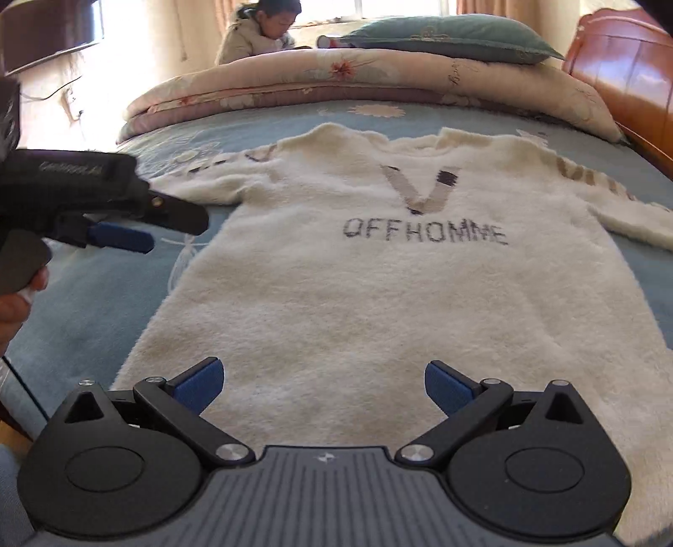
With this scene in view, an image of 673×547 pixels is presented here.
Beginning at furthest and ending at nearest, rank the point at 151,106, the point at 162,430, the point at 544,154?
the point at 151,106 → the point at 544,154 → the point at 162,430

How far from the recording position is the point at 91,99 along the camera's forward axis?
1.102 meters

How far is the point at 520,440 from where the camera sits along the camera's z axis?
0.053 meters

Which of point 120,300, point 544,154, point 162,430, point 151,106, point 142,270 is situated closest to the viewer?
point 162,430

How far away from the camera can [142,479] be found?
0.043 m

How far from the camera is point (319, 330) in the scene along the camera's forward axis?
204 millimetres

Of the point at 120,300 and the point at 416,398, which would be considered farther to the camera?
the point at 120,300

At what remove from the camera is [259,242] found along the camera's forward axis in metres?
0.277

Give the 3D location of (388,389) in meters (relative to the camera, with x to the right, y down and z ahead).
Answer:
(0.036, 0.056, 0.169)

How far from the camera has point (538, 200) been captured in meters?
0.301

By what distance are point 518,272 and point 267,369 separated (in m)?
0.205

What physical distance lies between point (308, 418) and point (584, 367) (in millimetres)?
184

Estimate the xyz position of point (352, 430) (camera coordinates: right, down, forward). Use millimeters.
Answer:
(14, 75, 154)

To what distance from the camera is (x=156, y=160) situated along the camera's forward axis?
1.815 feet

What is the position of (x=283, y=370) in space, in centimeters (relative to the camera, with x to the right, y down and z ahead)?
(-2.6, 4.9, 18.5)

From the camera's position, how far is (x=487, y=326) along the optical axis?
0.618 ft

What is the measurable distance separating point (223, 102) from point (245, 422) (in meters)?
1.183

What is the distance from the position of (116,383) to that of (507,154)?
1.724ft

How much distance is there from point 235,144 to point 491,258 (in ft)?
1.665

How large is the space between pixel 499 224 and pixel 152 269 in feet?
1.140

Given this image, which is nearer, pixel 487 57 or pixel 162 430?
pixel 162 430

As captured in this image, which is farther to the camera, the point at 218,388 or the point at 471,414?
the point at 218,388

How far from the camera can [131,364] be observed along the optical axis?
190 millimetres
